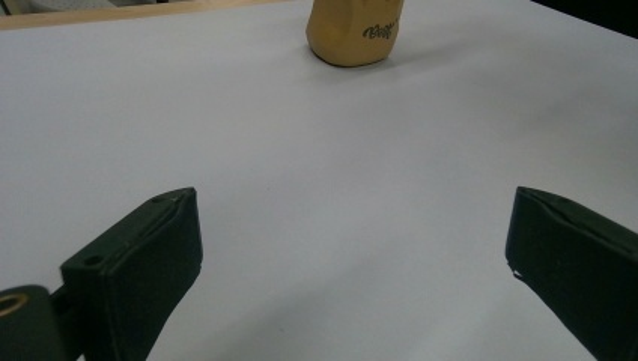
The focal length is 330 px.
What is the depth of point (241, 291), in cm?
14.1
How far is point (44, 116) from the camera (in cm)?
20.5
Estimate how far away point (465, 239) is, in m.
0.175
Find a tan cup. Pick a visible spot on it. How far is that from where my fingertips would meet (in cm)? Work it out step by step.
Where the fingertips would meet: pixel (347, 202), depth ≈ 11.4 cm
Tan cup: pixel (352, 26), depth ≈ 27.0 cm
Ahead = object depth - fingertip depth = 27.0 - 11.4 = 15.6 cm
Right of the fingertips ≈ 1.8 cm
Down from the fingertips ≈ -13.6 cm
Straight-line distance = √(ahead² + right² + down²) = √(15.6² + 1.8² + (-13.6)²) = 20.8 cm
